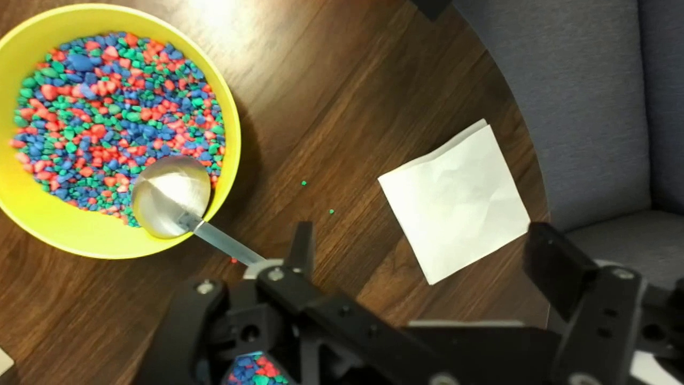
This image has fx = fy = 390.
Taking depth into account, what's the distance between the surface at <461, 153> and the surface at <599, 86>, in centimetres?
Approx. 95.0 centimetres.
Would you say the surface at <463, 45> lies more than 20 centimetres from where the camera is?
Yes.
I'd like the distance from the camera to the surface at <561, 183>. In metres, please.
Approx. 1.109 metres.
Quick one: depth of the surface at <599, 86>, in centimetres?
Approx. 107.8 centimetres.
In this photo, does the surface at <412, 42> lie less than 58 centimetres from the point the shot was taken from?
Yes.
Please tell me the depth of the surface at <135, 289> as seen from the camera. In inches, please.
Approx. 14.0 inches.
